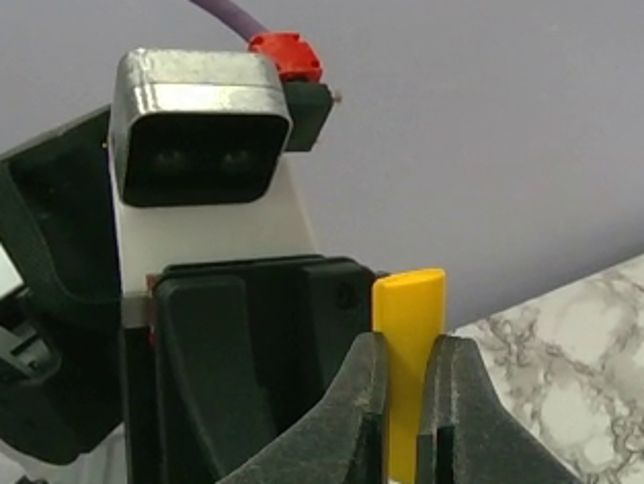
Q: Under 39 centimetres from the camera, point (366, 70)?
A: nope
Q: For this image, is point (542, 165) less than 40 centimetres away from the camera?
A: nope
Q: What is the direct line distance between point (450, 433) and point (487, 255) (centimetres)?
A: A string stretched from point (450, 433) to point (487, 255) would measure 75.1 centimetres.
